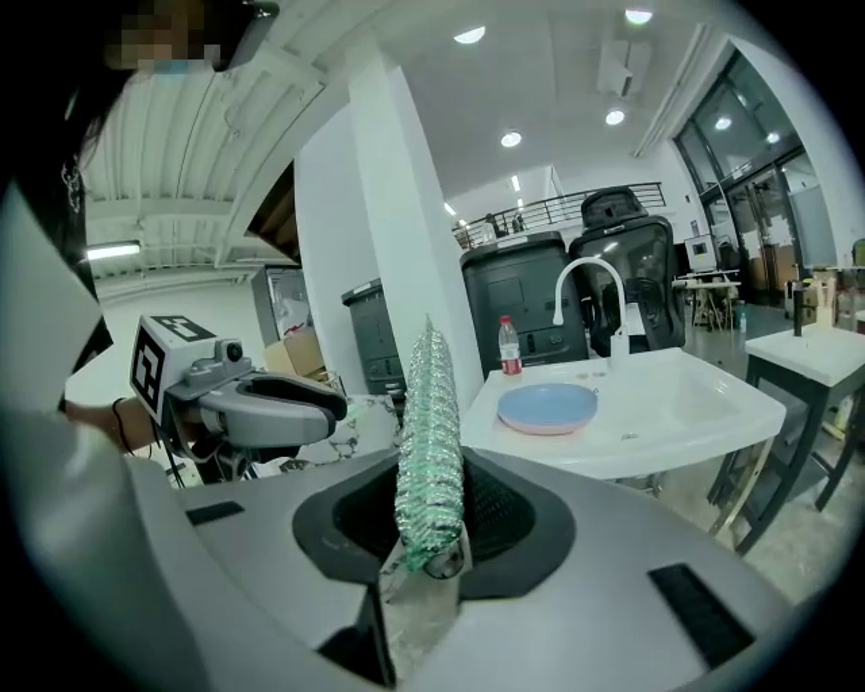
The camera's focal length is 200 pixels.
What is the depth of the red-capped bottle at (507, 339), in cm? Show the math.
True size ≈ 19.5 cm
Endpoints: (505, 316), (512, 375)
Size in pixels = √((512 - 505)² + (375 - 316)²) = 59 px
Depth = focal length · true size / size in pixels = 200 · 19.5 / 59 = 66.1 cm
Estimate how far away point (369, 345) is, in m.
1.196
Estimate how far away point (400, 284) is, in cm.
64.2
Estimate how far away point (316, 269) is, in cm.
122.0
